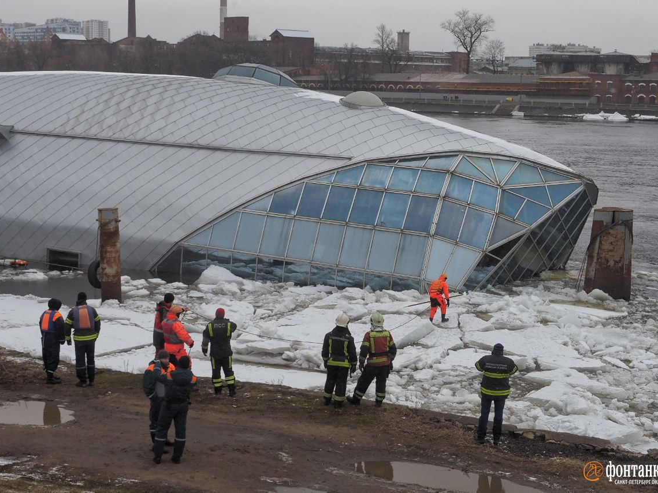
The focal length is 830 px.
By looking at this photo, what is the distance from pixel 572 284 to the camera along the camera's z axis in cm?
2826

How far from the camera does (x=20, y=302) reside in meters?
24.0

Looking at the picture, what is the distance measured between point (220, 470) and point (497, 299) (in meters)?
14.0

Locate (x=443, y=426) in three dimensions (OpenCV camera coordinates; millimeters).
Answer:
(2030, 3194, 14749)

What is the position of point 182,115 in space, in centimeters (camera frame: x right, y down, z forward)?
(-558, -497, 3147)

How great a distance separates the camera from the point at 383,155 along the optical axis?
2780cm

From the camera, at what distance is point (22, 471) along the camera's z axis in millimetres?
11501

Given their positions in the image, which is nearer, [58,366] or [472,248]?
[58,366]

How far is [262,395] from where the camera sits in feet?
52.4

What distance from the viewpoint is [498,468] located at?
1296cm

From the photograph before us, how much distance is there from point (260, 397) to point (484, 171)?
14023mm

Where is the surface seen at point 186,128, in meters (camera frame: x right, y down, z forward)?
(-5.29, -4.39, 30.80)

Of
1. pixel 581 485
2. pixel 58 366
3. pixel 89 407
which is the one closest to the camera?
pixel 581 485

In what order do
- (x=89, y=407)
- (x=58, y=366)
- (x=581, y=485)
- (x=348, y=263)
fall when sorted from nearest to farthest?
(x=581, y=485)
(x=89, y=407)
(x=58, y=366)
(x=348, y=263)

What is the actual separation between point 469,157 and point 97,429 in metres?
17.4

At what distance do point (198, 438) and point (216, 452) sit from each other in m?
0.67

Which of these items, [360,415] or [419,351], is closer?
[360,415]

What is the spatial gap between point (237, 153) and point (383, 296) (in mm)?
8433

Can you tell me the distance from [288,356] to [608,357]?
24.9ft

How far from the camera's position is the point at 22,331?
801 inches

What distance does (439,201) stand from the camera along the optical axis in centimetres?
2626

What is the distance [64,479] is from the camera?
11.4m
